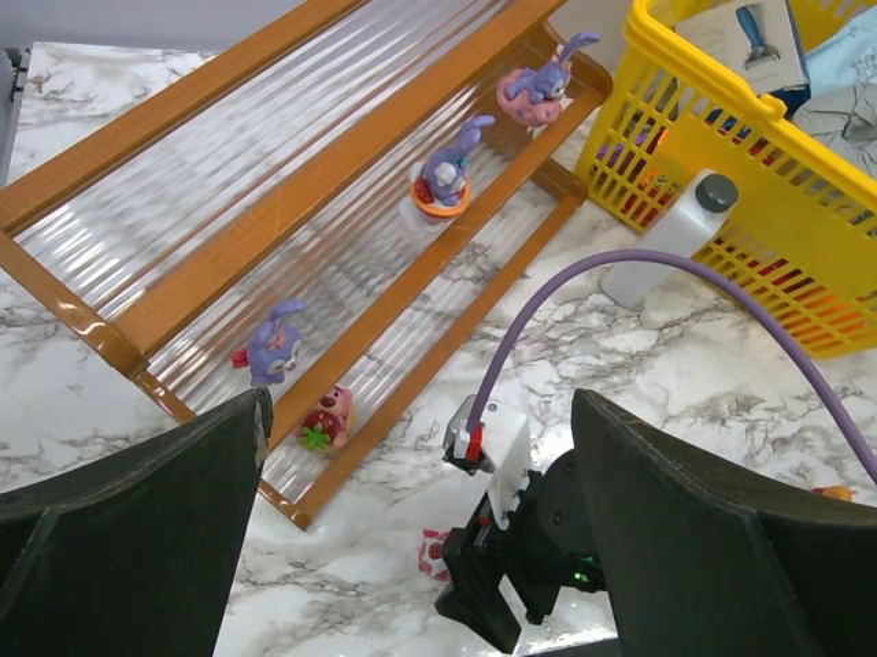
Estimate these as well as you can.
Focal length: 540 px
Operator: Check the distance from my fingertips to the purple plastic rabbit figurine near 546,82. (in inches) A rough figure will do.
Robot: My estimate: 16 inches.
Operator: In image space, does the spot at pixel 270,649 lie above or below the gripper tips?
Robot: The spot at pixel 270,649 appears below the gripper tips in the 2D image.
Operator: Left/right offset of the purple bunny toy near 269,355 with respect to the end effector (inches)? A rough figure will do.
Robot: Probably 4 inches left.
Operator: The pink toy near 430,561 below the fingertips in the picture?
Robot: Yes.
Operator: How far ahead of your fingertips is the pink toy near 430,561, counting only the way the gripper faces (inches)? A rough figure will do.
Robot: 3 inches or so.
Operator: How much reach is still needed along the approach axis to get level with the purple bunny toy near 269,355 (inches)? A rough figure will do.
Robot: Close to 5 inches.
